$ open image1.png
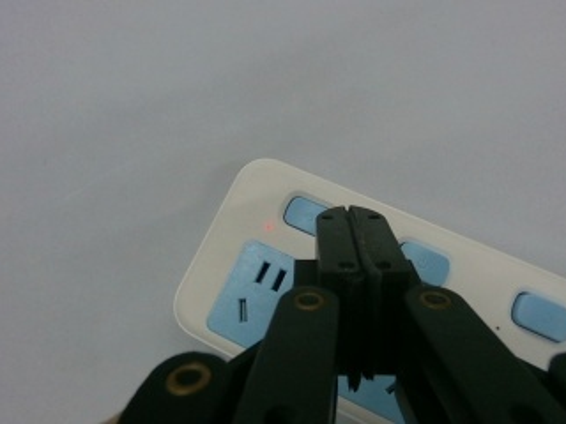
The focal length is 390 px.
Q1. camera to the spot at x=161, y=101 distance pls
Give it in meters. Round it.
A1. 0.20

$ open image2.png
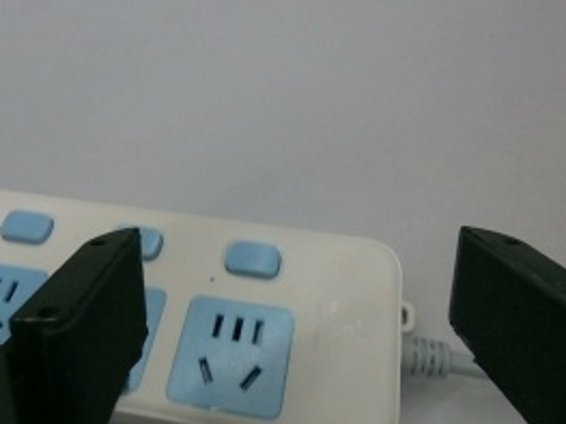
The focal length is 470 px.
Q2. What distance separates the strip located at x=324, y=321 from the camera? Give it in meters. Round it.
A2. 0.15

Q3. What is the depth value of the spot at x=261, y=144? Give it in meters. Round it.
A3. 0.23

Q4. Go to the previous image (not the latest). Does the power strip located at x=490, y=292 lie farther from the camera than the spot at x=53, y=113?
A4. no

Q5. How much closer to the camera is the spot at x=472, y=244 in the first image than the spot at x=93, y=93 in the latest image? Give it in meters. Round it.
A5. 0.13

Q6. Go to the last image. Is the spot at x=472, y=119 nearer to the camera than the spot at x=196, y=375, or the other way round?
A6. spot at x=196, y=375

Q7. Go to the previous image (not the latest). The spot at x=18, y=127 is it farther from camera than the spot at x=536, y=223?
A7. yes

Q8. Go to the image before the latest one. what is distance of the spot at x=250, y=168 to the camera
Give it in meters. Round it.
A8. 0.15

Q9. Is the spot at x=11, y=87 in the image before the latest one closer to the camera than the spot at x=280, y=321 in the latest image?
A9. no

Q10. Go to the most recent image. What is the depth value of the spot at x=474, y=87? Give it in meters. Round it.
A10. 0.26

